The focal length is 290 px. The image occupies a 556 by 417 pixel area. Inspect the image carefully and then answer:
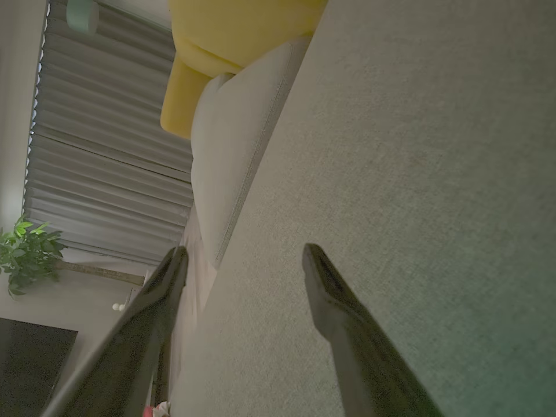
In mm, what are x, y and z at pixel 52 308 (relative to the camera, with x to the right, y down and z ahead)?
(-2369, 1050, 2634)

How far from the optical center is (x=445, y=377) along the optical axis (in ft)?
0.40

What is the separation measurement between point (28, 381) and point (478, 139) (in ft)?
9.89

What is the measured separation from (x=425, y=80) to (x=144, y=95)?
12.227 feet

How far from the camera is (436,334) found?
12.8 cm

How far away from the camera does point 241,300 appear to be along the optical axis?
0.30 m

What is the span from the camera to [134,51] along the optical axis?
310.6 centimetres

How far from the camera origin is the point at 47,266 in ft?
9.35

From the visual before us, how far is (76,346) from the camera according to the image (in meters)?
2.41

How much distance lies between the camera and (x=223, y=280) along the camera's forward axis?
1.277 ft

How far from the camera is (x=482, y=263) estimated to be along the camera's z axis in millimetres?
123

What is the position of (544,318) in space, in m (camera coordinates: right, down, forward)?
(0.091, 0.038, 0.103)

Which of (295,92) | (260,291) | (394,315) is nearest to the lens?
(394,315)

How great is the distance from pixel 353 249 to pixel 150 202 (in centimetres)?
394.8

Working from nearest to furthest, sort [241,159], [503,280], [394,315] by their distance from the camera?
[503,280] → [394,315] → [241,159]

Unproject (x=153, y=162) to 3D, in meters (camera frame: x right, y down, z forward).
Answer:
(-1.591, -0.595, 3.547)

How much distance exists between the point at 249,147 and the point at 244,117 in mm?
100

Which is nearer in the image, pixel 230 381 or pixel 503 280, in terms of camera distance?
pixel 503 280

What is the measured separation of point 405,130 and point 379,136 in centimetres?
2.0

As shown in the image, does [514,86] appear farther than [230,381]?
No

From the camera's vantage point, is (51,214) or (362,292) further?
(51,214)

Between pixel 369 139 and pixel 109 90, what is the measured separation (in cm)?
379.7

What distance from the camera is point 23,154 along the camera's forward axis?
3.04 metres
